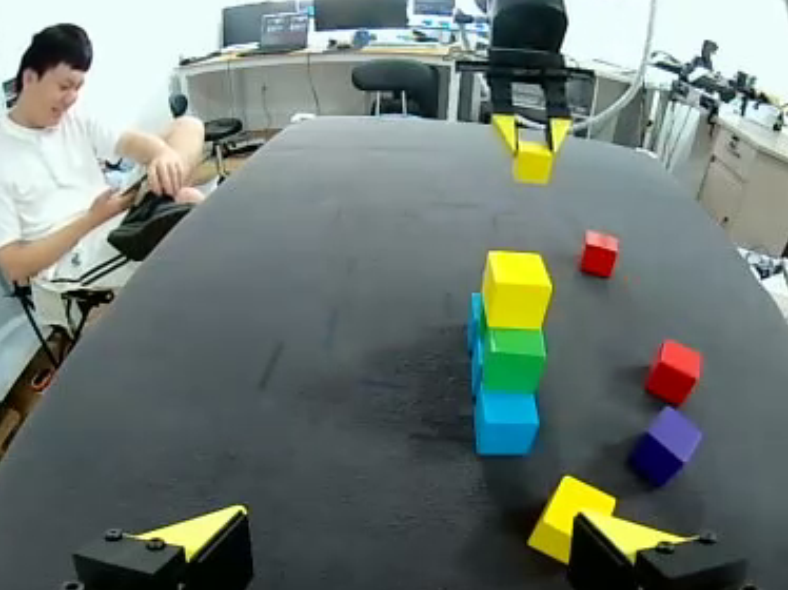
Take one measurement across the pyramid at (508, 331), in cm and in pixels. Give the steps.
Actual size ≈ 11.4 cm
Endpoints: (497, 455), (516, 251)
Size in the image = √((516 - 497)² + (455 - 251)²) = 205 px
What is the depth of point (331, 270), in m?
0.37
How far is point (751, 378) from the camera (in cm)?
29.7
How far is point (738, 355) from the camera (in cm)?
31.7
